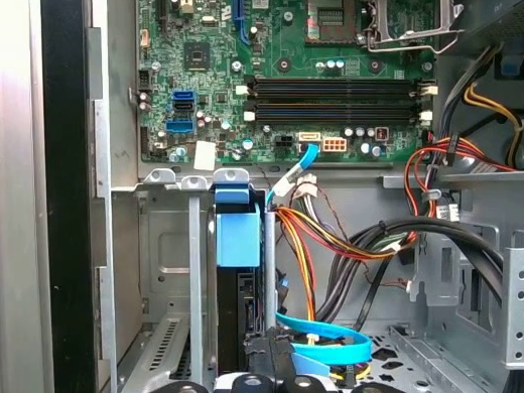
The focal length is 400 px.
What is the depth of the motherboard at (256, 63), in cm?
33.6
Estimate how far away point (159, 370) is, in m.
0.246
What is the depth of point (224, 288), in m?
0.202
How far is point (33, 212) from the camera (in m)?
0.353
